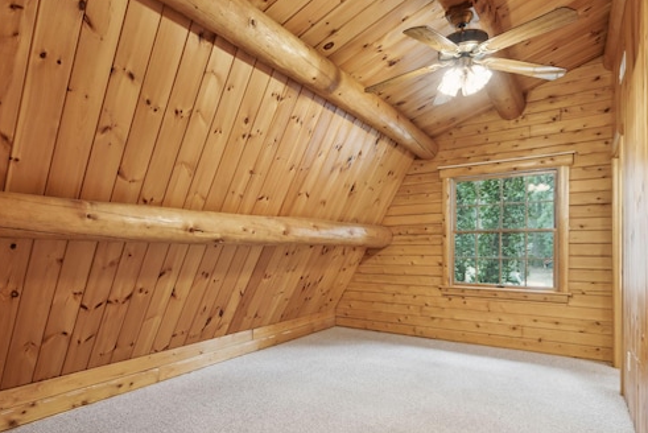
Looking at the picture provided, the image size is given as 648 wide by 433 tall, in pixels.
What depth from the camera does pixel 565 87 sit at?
4.38 meters

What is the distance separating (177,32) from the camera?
2.08m

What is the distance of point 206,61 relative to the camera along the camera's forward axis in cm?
227

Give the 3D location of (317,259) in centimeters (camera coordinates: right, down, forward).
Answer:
(-8, 47, 438)

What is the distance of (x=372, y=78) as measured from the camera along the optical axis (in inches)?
133

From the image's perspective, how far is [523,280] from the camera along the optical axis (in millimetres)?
4542

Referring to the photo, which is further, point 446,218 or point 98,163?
point 446,218

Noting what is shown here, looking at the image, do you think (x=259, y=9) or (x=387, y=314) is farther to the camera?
(x=387, y=314)

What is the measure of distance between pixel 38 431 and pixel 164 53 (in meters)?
2.28

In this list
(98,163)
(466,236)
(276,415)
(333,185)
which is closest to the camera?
(98,163)

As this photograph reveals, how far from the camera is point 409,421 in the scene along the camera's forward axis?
2500 mm

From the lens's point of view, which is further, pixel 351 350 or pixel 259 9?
pixel 351 350

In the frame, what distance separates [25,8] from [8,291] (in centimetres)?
142

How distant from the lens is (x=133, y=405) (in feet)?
8.66

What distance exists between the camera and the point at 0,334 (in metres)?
2.11

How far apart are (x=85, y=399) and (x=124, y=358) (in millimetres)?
380

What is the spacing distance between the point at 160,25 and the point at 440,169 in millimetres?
3697

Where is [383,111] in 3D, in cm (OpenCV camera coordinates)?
(52, -93, 370)

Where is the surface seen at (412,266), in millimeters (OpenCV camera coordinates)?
(1093, 627, 5080)

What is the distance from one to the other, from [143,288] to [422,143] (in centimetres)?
327

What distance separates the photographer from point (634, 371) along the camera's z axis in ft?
8.22

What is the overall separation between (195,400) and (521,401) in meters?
2.33

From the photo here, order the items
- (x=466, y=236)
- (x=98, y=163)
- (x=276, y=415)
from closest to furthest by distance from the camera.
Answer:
1. (x=98, y=163)
2. (x=276, y=415)
3. (x=466, y=236)
